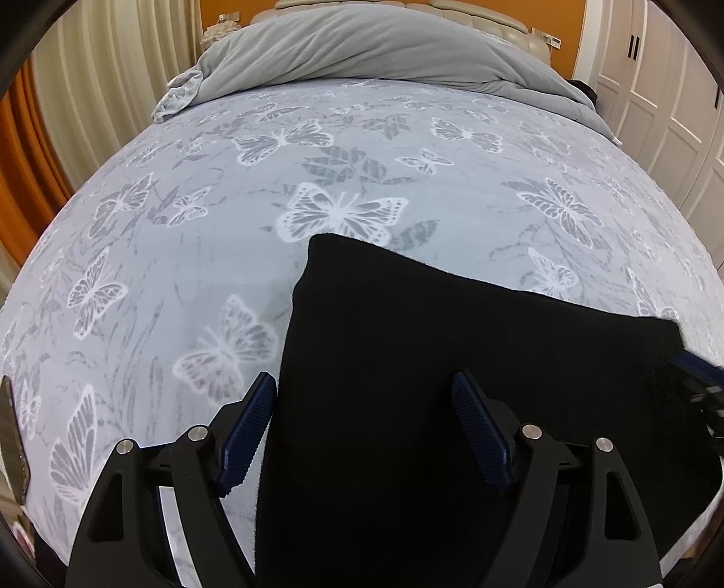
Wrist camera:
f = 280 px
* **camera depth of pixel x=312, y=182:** 27.2 centimeters
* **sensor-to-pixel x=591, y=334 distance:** 15.6 centimeters
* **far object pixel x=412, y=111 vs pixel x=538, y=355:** Pixel x=412, y=111
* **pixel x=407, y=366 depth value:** 14.0 centimeters
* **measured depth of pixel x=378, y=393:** 13.0 centimeters
